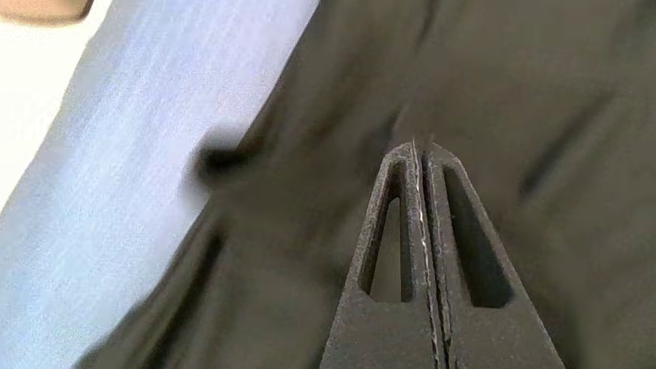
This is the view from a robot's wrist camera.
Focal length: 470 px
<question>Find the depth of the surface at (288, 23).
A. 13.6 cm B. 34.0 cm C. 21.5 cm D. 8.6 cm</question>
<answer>C</answer>
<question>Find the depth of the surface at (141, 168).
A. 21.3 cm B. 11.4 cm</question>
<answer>A</answer>
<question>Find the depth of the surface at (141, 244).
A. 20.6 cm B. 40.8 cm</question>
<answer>A</answer>
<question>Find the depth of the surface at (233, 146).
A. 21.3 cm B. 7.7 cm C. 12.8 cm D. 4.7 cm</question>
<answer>A</answer>
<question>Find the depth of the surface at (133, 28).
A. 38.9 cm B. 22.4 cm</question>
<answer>B</answer>
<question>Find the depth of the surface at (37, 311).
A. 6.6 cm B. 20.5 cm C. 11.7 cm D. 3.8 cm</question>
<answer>B</answer>
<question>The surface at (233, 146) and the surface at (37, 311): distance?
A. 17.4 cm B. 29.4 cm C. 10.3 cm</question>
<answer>C</answer>
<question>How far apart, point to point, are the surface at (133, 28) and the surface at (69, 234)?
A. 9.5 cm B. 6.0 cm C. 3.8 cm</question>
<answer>A</answer>
